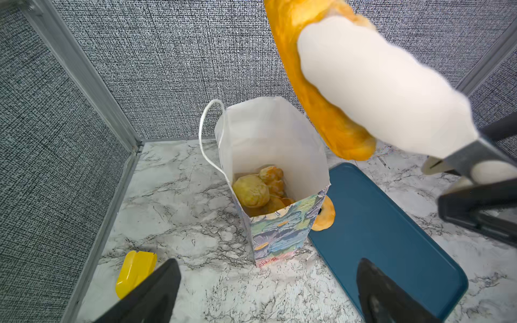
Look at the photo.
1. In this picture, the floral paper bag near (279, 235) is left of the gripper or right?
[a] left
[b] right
[b]
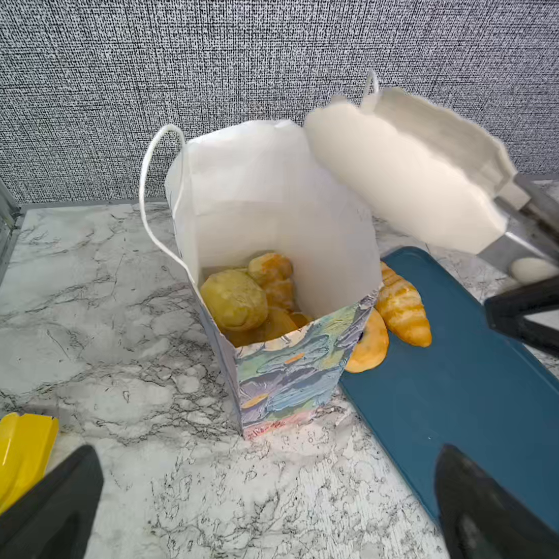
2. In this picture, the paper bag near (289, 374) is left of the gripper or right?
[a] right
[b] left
[a]
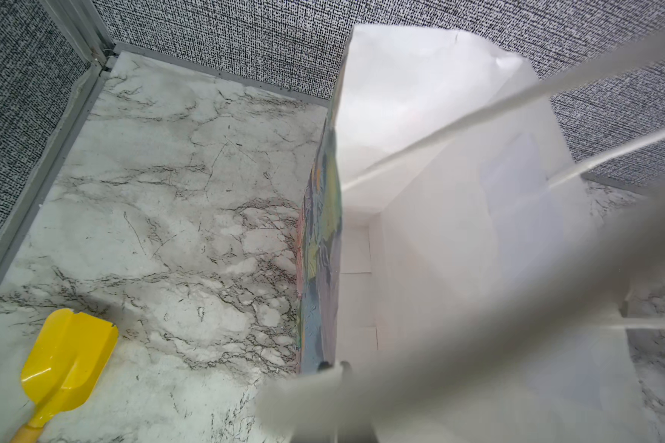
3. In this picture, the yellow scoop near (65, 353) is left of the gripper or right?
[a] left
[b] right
[a]
